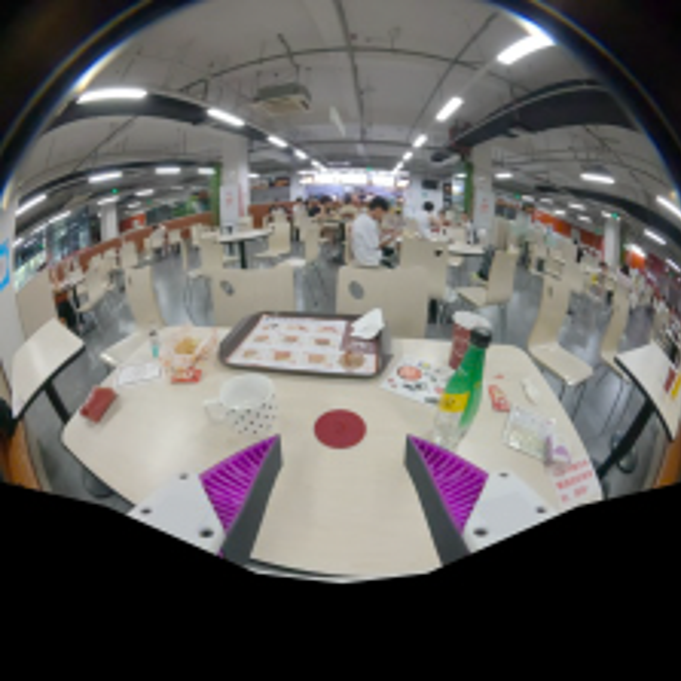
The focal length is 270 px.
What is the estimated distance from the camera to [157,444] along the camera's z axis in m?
0.369

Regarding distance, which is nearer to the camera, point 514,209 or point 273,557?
point 273,557

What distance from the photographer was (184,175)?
17.981 ft

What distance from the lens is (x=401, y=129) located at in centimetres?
466.6

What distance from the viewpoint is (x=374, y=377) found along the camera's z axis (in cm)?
55.3

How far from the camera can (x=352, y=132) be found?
196.20 inches

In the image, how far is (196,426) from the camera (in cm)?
42.1

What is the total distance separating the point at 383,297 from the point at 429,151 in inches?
285.58

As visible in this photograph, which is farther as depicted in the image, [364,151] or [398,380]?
[364,151]

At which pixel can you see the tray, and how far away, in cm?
(300,343), 67.1 cm

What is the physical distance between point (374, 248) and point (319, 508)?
90.45 inches

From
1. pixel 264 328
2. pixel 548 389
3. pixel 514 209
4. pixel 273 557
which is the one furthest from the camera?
pixel 514 209

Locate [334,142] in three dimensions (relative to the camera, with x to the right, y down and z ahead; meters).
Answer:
(-0.178, -5.175, 5.522)

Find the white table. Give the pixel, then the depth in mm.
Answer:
[306,490], 332 mm

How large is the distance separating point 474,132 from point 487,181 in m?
1.509

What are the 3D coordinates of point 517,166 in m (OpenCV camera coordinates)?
(4.438, -4.390, 4.383)

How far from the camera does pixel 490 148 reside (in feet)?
13.733

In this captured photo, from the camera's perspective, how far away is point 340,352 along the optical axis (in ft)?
2.088

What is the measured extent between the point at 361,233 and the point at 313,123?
4402mm
